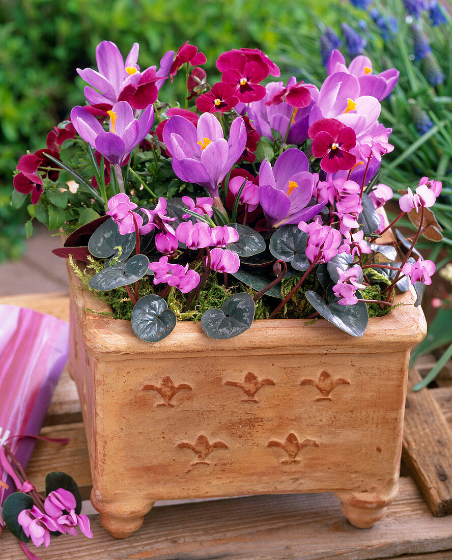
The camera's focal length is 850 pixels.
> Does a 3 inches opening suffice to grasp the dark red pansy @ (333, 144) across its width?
yes
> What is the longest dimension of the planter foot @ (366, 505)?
~1.8 inches
